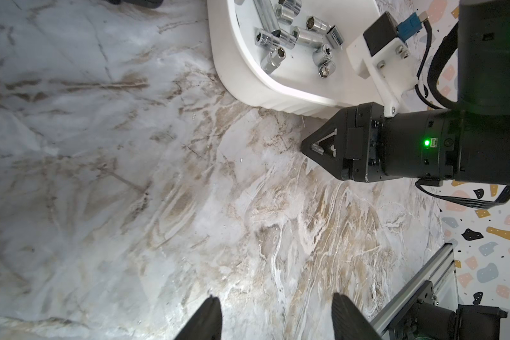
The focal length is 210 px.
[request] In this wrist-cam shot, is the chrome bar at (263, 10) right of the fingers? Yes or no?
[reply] No
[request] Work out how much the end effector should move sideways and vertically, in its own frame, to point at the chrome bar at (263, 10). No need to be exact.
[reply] Left: 2 centimetres; up: 14 centimetres
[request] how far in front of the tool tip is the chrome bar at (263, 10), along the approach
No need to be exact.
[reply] 23 centimetres
